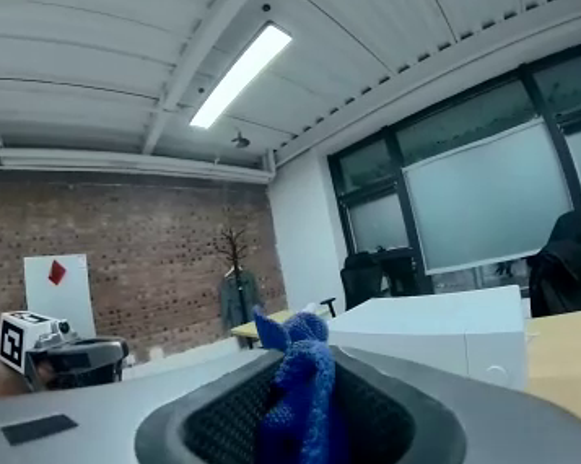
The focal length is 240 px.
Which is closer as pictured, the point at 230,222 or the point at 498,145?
the point at 498,145

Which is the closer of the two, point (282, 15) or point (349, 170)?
point (282, 15)

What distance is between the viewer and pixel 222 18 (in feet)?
4.038

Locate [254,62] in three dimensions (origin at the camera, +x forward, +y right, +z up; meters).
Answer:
(1.487, -0.257, 1.160)

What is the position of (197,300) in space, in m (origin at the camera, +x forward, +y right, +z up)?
(2.977, -1.176, -0.864)

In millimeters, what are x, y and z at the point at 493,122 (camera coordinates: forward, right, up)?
(2023, 2171, 1174)

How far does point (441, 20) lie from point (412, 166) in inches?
63.05

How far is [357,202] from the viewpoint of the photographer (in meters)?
3.282

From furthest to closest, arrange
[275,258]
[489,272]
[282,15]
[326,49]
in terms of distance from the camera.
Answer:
1. [275,258]
2. [489,272]
3. [326,49]
4. [282,15]

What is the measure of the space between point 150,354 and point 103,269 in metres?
1.079

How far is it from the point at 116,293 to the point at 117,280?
0.144m

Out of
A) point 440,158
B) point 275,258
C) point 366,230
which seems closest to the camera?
point 440,158

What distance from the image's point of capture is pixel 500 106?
1.940m

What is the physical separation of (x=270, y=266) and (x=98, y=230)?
7.922 ft

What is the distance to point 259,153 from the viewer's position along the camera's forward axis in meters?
3.767

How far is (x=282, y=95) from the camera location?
2.453m

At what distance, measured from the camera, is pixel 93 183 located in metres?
2.399

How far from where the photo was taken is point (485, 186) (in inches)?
83.32

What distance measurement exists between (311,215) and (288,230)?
525mm

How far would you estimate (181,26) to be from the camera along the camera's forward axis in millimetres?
1394

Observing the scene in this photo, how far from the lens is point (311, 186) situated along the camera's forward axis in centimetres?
342.3

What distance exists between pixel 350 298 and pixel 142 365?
2505 mm
